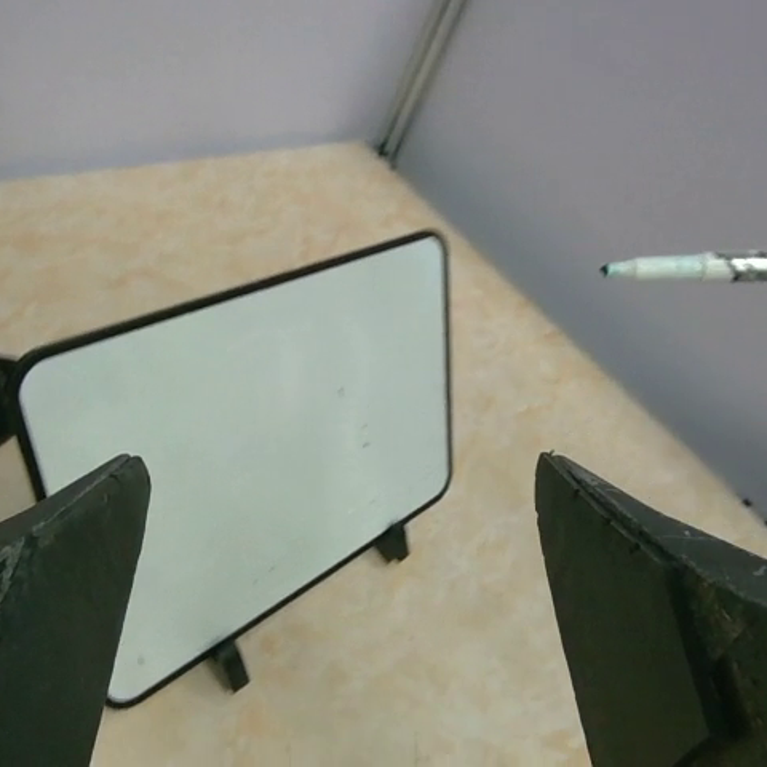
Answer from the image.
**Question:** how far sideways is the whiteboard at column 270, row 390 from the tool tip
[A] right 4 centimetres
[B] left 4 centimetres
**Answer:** [B]

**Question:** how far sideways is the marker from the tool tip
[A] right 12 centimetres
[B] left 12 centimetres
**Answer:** [A]

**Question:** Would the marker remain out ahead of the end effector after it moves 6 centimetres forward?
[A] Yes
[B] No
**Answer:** [A]

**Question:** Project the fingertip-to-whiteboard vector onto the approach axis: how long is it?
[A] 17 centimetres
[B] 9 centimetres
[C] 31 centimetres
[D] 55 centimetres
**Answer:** [A]

